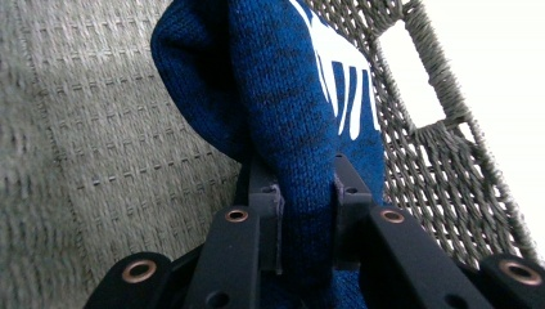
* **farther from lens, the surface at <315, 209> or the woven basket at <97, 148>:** the woven basket at <97, 148>
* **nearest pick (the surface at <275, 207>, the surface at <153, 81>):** the surface at <275, 207>
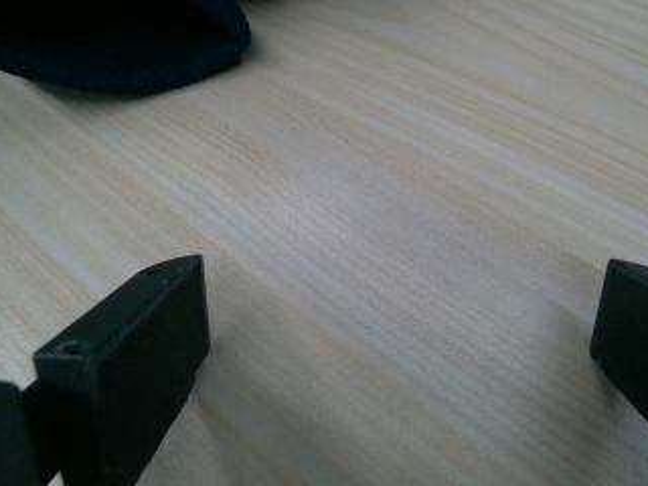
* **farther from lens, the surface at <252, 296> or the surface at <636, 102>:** the surface at <636, 102>
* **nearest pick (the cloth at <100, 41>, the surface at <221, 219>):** the surface at <221, 219>
